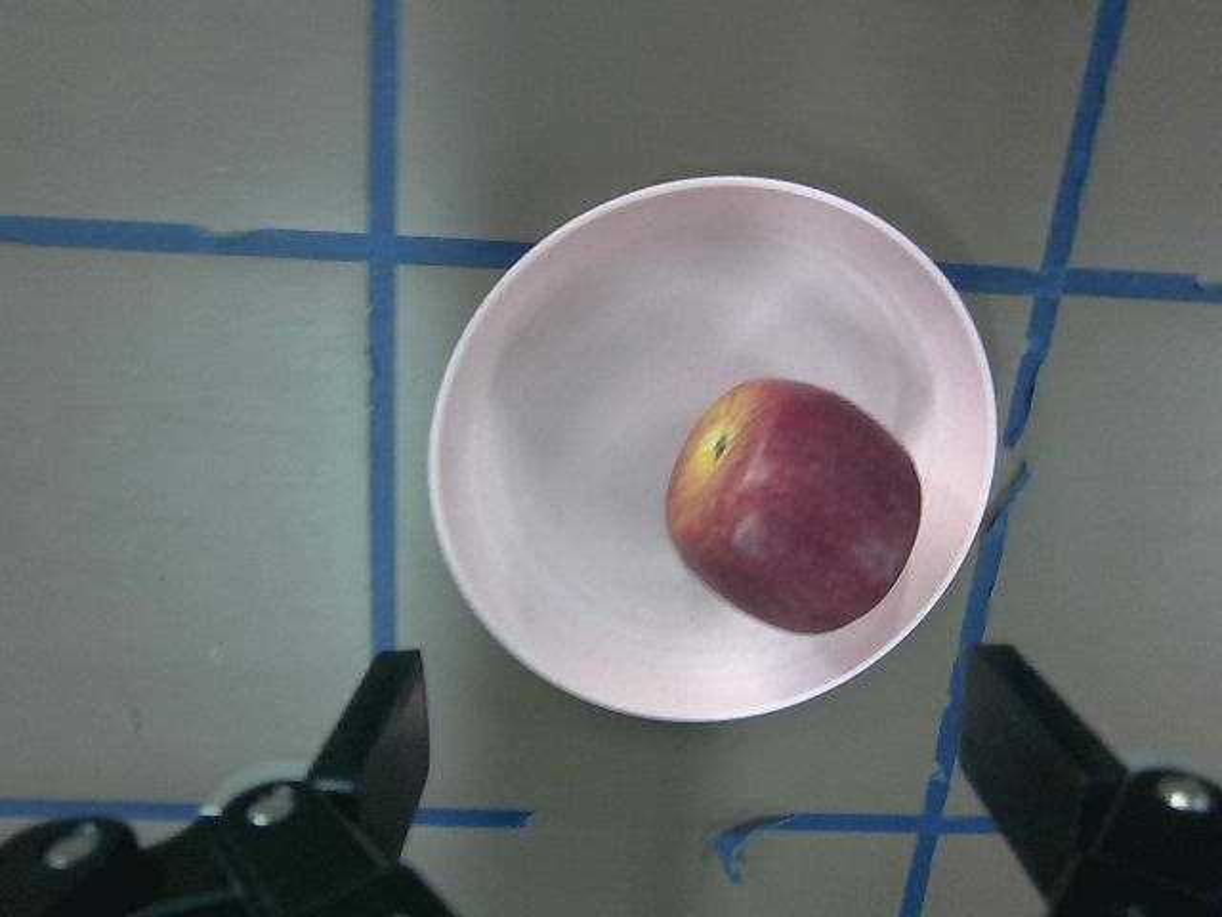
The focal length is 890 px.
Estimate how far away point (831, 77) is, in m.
0.299
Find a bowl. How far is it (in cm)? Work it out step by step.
Pixel: (690, 287)
Opposite edges: (430, 448), (993, 448)
Size in pixels = 993 - 430 = 563 px
Real size ~ 19.6 cm
Distance = focal length * real size / size in pixels = 890 * 19.6 / 563 = 31.0 cm
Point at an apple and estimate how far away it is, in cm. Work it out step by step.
Pixel: (791, 491)
Opposite edges: (682, 448), (905, 560)
Size in pixels = sqrt((905 - 682)**2 + (560 - 448)**2) = 250 px
Real size ~ 7.9 cm
Distance = focal length * real size / size in pixels = 890 * 7.9 / 250 = 28.1 cm
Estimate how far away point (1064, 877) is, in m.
0.103
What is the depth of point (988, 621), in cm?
36.8
